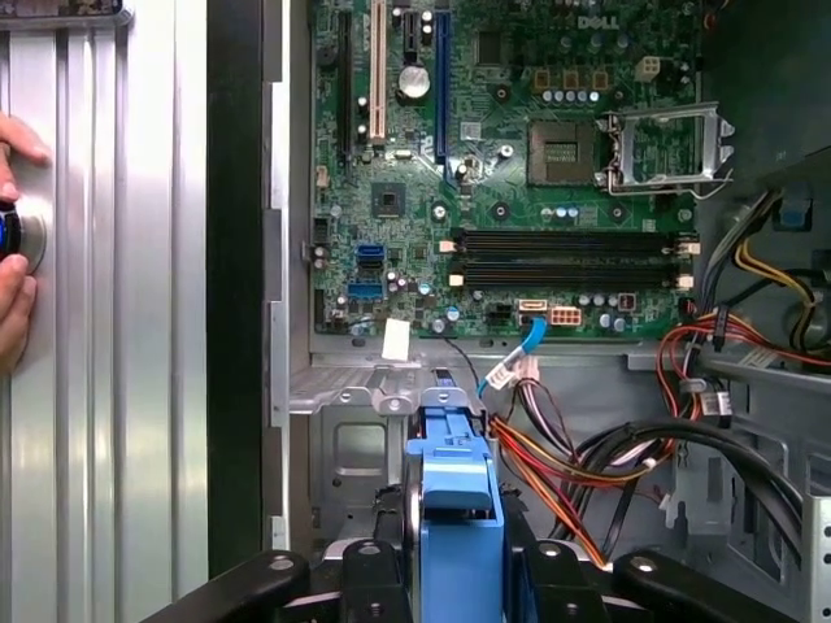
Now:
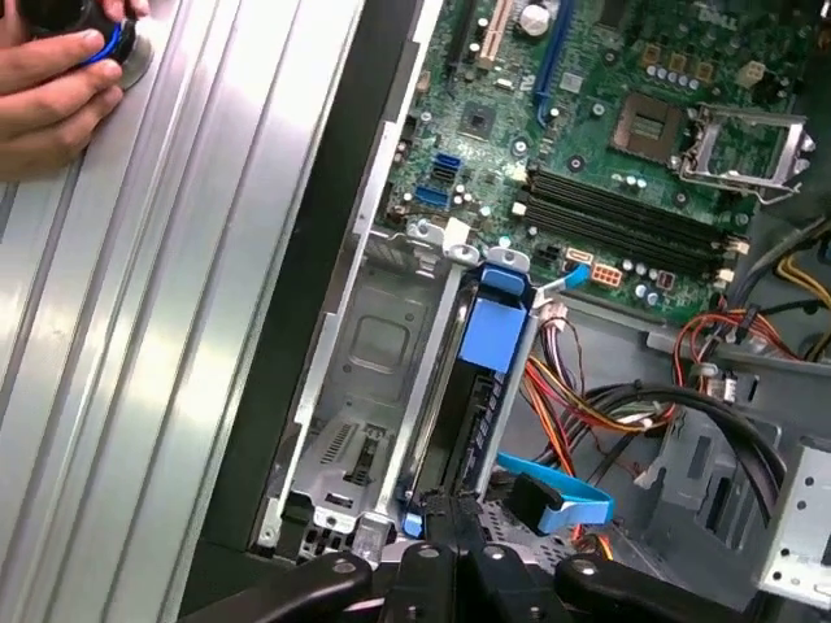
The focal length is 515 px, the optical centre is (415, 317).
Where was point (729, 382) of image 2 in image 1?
[720, 395]
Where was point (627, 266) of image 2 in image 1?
[584, 301]
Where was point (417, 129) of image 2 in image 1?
[330, 226]
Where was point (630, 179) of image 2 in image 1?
[560, 210]
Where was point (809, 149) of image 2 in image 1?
[729, 134]
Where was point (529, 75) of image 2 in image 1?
[426, 137]
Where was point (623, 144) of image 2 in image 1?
[542, 177]
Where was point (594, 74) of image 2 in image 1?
[491, 116]
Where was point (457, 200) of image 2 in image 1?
[392, 288]
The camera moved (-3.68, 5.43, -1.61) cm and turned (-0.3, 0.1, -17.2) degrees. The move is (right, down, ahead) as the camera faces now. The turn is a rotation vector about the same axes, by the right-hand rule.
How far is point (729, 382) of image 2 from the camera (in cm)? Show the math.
In image 1: (720, 395)
Lens distortion: small
Corrected for the turn = (720, 395) rotated by (0.3, -0.1, 17.2) degrees = (682, 479)
Shift in y = 479 - 382 = 97 px
Pixels from centre = 479 - 317 = 162 px
Depth = (focal length * move down - pixels from centre * move ahead) / shift = (515 * 5.43 - 162 * (-1.61)) / 97 = (2796.45 - (-260.82)) / 97 = 3057.27 / 97 = 31.5 cm
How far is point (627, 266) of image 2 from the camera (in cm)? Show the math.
In image 1: (584, 301)
Lens distortion: small
Corrected for the turn = (584, 301) rotated by (0.3, -0.1, 17.2) degrees = (581, 349)
Shift in y = 349 - 266 = 83 px
Pixels from centre = 349 - 317 = 32 px
Depth = (focal length * move down - pixels from centre * move ahead) / shift = (515 * 5.43 - 32 * (-1.61)) / 83 = (2796.45 - (-51.52)) / 83 = 2847.97 / 83 = 34.3 cm
